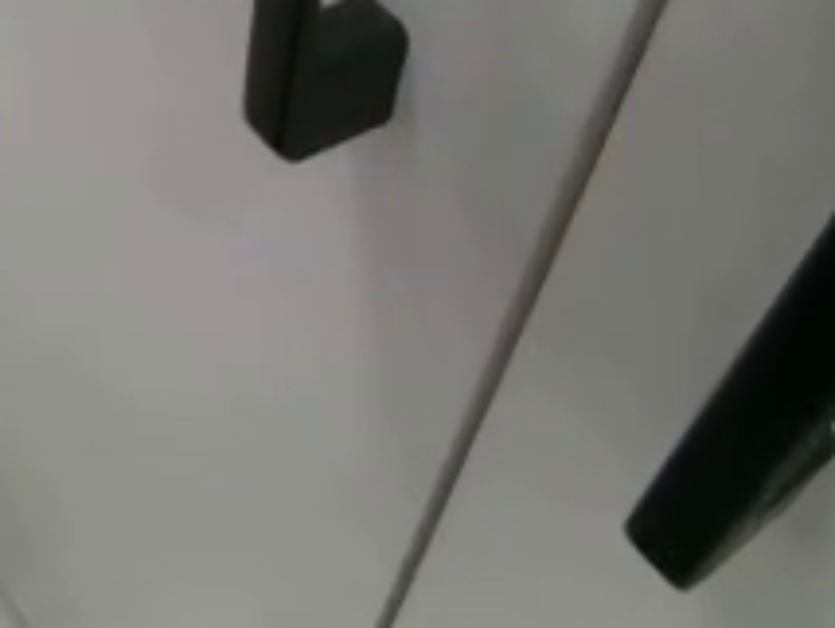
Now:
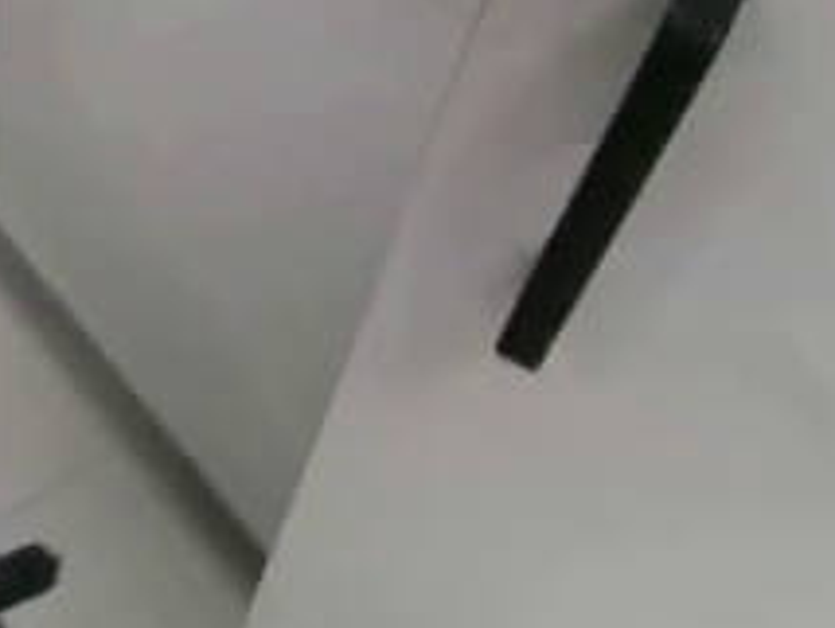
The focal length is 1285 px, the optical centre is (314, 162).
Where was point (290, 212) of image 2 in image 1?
[92, 461]
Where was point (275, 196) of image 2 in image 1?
[72, 434]
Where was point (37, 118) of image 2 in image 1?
out of view
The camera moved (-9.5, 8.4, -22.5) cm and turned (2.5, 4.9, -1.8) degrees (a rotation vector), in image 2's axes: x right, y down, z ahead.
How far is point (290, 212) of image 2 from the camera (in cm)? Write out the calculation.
Match in image 1: (92, 461)
Lens distortion: small
With the camera's turn undone = (92, 461) rotated by (-2.5, -4.9, 1.8) degrees = (-37, 518)
Disparity in x = -37 − 290 = -327 px
Pixels from centre = -37 − 314 = -351 px
Depth = (focal length × move right − pixels from centre × move ahead) ÷ disparity = (1285 × (-9.5) − (-351) × (-22.5)) ÷ (-327) = (-12207.5 − 7897.5) ÷ (-327) = -20105 ÷ (-327) = 61.5 cm
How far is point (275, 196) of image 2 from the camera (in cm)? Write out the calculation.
Match in image 1: (72, 434)
Lens distortion: small
With the camera's turn undone = (72, 434) rotated by (-2.5, -4.9, 1.8) degrees = (-57, 490)
Disparity in x = -57 − 275 = -332 px
Pixels from centre = -57 − 314 = -371 px
Depth = (focal length × move right − pixels from centre × move ahead) ÷ disparity = (1285 × (-9.5) − (-371) × (-22.5)) ÷ (-332) = (-12207.5 − 8347.5) ÷ (-332) = -20555 ÷ (-332) = 61.9 cm
